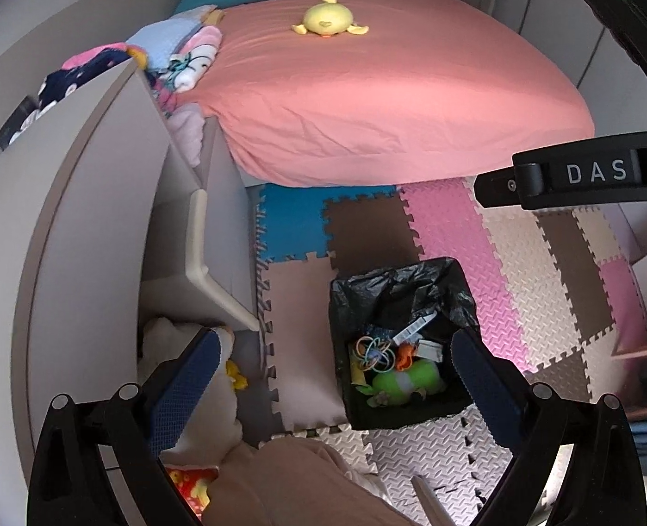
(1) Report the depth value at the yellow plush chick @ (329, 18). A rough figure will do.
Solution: It's roughly 28 inches from the lens.
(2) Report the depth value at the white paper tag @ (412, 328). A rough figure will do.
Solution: It's roughly 26 inches from the lens.
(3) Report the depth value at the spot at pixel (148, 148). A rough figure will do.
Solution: It's roughly 13 inches from the lens.
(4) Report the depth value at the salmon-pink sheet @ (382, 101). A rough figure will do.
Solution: It's roughly 27 inches from the lens.
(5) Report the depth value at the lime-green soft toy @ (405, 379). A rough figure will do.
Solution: It's roughly 26 inches from the lens.
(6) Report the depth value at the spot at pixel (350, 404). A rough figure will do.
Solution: It's roughly 22 inches from the lens.
